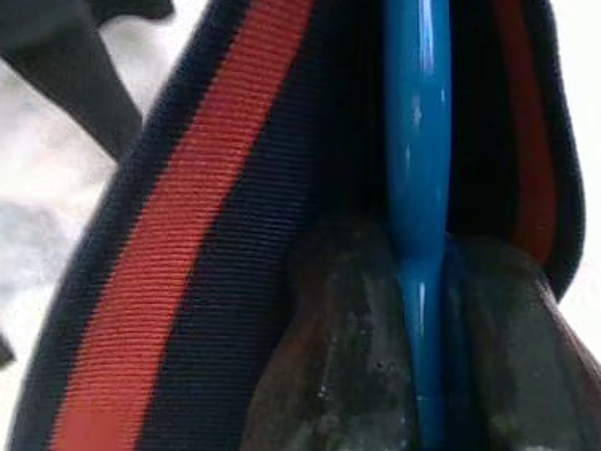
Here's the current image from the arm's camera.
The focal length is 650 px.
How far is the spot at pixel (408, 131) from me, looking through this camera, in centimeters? 8.3 centimetres
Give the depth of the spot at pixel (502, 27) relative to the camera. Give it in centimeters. 8.7 centimetres
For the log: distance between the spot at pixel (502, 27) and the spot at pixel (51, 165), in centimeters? 88.5 centimetres
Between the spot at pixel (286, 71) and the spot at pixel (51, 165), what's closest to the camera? the spot at pixel (286, 71)
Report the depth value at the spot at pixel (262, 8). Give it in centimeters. 8.0 centimetres
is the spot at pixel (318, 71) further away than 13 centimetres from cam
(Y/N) N
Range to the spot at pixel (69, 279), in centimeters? 8.2 centimetres
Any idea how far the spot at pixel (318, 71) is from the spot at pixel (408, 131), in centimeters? 1.6 centimetres
